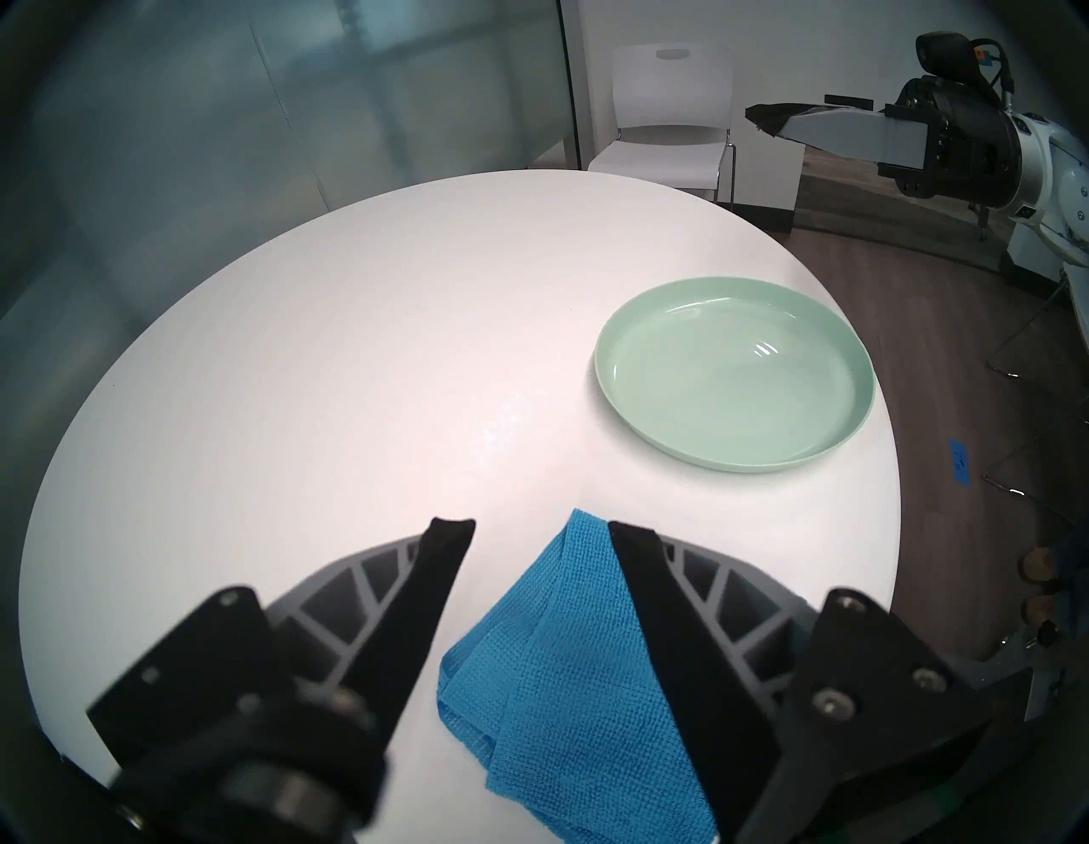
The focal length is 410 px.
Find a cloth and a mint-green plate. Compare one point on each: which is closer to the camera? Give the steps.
Cloth: pixel (550, 690), depth ~ 16.4 cm
Mint-green plate: pixel (735, 373), depth ~ 28.7 cm
Compare the depths: 16.4 < 28.7
Answer: cloth
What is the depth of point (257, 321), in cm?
46.1
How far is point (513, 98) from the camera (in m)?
1.317
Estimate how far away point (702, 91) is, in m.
1.348
